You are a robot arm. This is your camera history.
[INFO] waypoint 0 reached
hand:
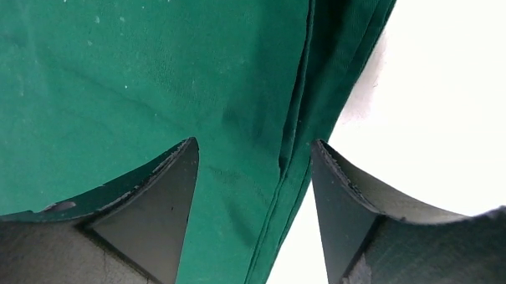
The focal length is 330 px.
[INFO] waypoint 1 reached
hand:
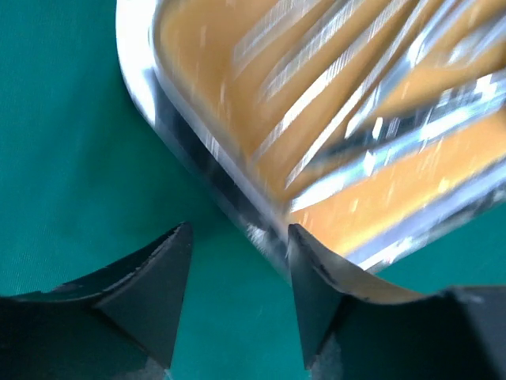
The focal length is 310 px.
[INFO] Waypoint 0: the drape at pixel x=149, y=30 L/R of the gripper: left
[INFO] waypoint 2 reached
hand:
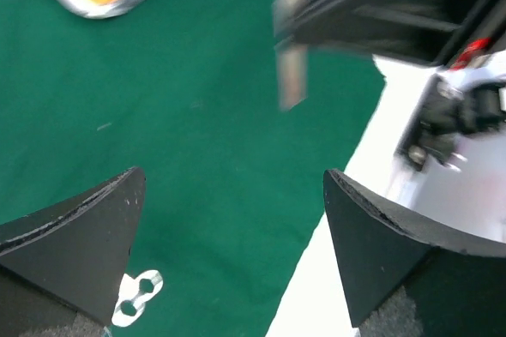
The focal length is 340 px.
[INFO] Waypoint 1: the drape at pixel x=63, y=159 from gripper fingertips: 81 millimeters
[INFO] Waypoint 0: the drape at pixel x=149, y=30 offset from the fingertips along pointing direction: 70 millimeters
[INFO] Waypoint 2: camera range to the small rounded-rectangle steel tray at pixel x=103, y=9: 353 millimeters
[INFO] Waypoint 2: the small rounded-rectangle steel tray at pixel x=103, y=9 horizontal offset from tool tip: left 149 millimeters
